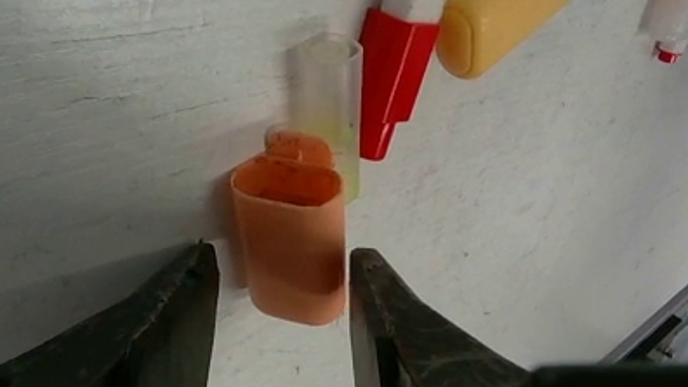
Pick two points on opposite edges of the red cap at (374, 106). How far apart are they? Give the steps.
Real size ≈ 3.2 cm
Edges: (359, 153), (403, 21)
Size in the image = √((403 − 359)² + (153 − 21)²) = 139 px
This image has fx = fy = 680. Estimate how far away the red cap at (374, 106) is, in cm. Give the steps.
Depth = focal length × real size ÷ size in the image = 680 × 3.2 ÷ 139 = 15.7 cm
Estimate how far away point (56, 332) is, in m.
0.133
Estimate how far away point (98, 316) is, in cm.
10.2
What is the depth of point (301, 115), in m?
0.147
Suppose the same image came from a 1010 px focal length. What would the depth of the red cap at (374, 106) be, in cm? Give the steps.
Depth = focal length × real size ÷ size in the image = 1010 × 3.2 ÷ 139 = 23.3 cm
